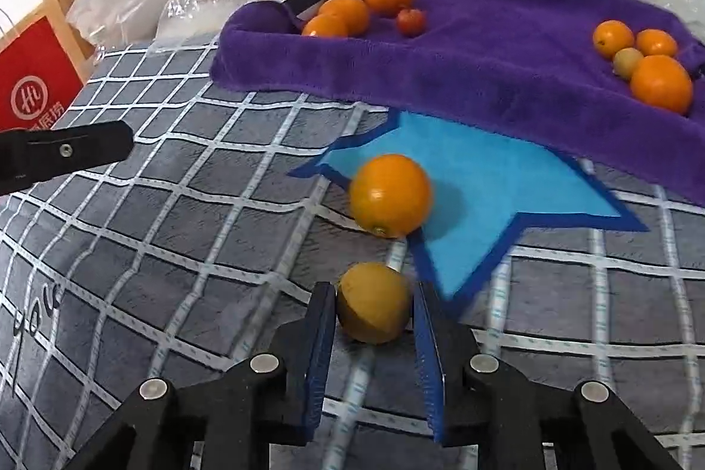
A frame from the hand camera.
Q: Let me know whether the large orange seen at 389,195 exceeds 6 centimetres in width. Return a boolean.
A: false
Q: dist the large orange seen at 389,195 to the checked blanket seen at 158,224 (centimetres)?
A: 12.3 centimetres
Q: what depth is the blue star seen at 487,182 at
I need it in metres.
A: 0.166 metres
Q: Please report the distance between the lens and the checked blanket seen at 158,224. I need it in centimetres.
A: 16.9 centimetres
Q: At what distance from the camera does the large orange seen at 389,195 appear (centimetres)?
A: 13.7 centimetres
